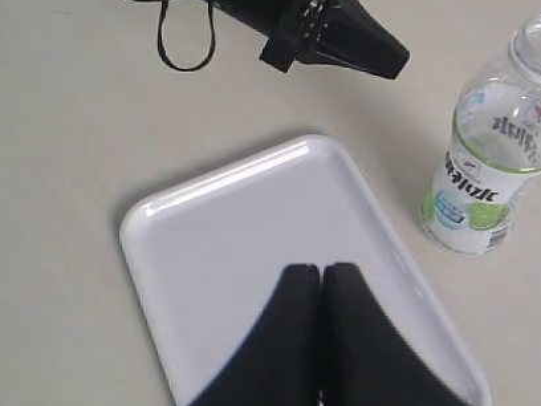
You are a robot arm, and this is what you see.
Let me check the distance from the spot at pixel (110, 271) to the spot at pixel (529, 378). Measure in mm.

325mm or so.

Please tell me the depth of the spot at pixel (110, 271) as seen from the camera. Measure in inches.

Depth: 21.0in.

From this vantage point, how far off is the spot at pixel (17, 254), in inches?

Around 21.5in.

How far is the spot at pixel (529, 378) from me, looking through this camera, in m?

0.478m.

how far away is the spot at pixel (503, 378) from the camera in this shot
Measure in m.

Depth: 0.479m.

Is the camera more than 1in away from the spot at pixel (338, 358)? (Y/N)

Y

